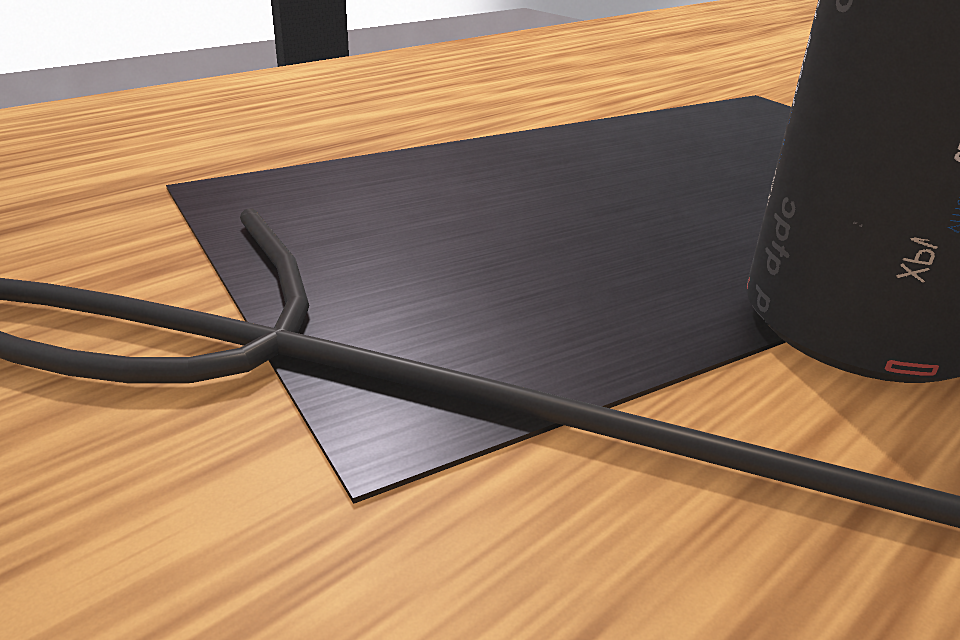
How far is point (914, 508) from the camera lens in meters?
0.16

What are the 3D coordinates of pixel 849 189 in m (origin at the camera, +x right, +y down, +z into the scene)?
(0.093, -0.033, 0.189)

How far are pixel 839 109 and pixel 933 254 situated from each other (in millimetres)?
42

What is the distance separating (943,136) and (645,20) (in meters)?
0.57

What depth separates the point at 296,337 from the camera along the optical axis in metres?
0.21

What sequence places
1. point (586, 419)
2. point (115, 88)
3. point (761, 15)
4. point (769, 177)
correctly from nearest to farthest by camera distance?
1. point (586, 419)
2. point (769, 177)
3. point (761, 15)
4. point (115, 88)

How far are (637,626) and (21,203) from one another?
28.3cm

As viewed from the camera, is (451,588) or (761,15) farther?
(761,15)

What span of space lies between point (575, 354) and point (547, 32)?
19.08 inches

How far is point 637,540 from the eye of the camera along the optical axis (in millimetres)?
160

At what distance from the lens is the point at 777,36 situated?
25.56 inches

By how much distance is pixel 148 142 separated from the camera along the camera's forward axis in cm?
36.3

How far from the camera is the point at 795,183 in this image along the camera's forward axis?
0.20m

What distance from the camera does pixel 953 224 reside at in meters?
0.18

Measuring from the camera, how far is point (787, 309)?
0.21 m

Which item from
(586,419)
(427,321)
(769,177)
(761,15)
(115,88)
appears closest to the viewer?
(586,419)

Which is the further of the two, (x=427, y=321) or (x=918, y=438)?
(x=427, y=321)

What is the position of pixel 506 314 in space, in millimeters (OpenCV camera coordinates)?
(8, -2, 234)

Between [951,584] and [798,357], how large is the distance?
0.08 metres

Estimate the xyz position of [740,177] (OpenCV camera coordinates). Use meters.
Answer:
(0.120, -0.066, 0.345)

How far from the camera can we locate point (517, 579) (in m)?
0.15

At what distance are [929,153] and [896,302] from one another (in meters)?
0.04
